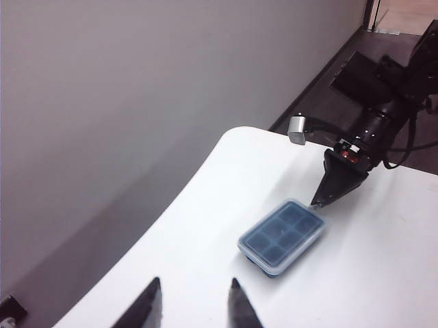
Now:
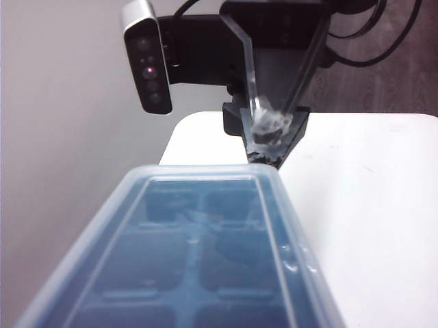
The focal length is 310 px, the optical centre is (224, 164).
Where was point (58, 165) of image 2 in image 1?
[102, 141]
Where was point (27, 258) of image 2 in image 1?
[50, 219]
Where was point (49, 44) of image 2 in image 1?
[127, 32]
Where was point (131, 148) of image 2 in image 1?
[166, 143]
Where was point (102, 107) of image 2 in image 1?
[153, 99]
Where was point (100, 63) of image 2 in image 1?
[164, 59]
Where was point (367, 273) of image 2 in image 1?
[387, 311]
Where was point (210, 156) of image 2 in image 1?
[253, 168]
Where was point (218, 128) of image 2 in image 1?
[264, 145]
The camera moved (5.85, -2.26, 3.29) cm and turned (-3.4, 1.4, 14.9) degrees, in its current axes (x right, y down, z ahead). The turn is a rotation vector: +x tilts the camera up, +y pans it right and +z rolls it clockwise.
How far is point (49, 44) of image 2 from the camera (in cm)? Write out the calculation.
In image 1: (127, 32)
Lens distortion: small
With the camera's turn undone = (127, 32) rotated by (3.4, -1.4, -14.9) degrees = (82, 40)
Disparity in x = 82 - 49 = 33 px
Pixels from centre = 82 - 224 = -142 px
Depth = (focal length · move right - pixels from centre · move ahead) / disparity = (310 · 5.85 - (-142) · 3.29) / 33 = (1813.5 - (-467.18)) / 33 = 2280.68 / 33 = 69.1 cm
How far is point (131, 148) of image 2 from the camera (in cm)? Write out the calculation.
In image 1: (166, 143)
Lens distortion: small
With the camera's turn undone = (166, 143) rotated by (3.4, -1.4, -14.9) degrees = (152, 141)
Disparity in x = 152 - 131 = 21 px
Pixels from centre = 152 - 224 = -72 px
Depth = (focal length · move right - pixels from centre · move ahead) / disparity = (310 · 5.85 - (-72) · 3.29) / 21 = (1813.5 - (-236.88)) / 21 = 2050.38 / 21 = 97.6 cm
